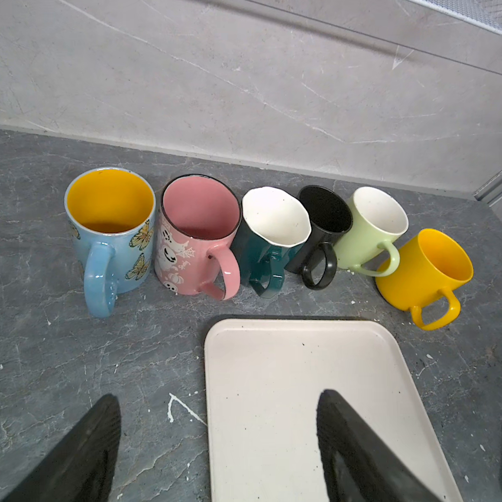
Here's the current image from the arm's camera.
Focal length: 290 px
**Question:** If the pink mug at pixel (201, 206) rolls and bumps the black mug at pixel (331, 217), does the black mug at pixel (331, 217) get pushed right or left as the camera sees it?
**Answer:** right

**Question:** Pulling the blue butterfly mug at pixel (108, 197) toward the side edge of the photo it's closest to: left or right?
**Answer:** left

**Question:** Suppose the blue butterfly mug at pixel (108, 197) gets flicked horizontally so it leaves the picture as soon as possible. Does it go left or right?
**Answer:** left

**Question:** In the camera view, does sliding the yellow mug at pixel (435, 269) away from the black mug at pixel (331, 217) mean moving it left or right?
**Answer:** right

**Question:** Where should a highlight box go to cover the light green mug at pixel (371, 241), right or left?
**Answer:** right

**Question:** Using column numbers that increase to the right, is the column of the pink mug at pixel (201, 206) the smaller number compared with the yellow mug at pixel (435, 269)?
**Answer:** yes

